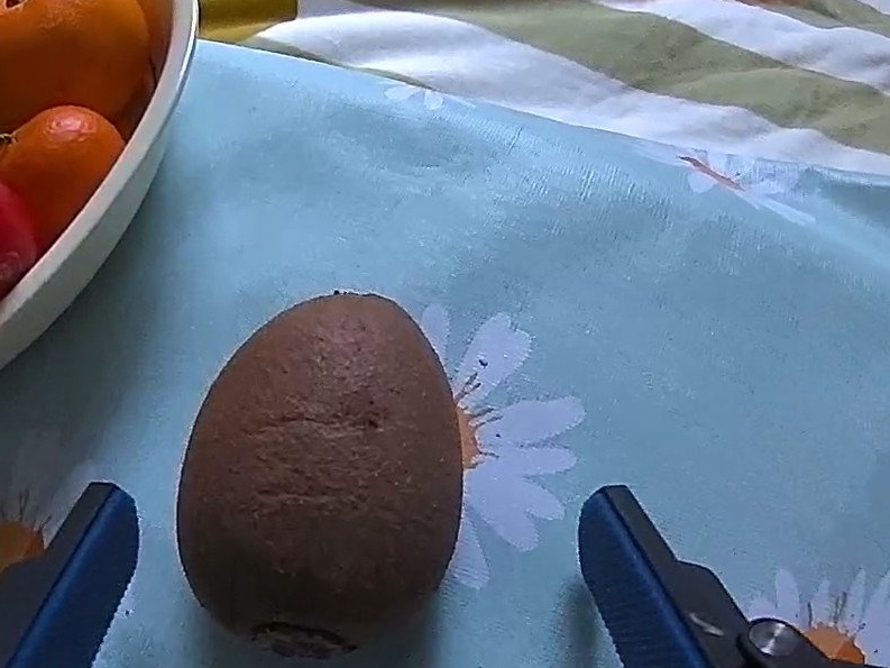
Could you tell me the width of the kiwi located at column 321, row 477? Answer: 48 millimetres
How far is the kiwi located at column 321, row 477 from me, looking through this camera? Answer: 102 millimetres
